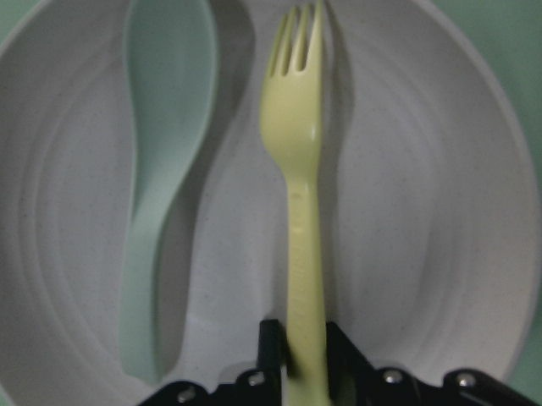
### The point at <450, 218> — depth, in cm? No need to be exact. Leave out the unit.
14

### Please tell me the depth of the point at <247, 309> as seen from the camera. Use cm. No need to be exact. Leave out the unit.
16

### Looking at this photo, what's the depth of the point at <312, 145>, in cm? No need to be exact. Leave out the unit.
14

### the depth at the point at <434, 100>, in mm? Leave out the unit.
127

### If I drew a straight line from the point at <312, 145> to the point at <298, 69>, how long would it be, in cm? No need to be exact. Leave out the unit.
3

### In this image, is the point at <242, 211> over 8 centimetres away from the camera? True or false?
True.

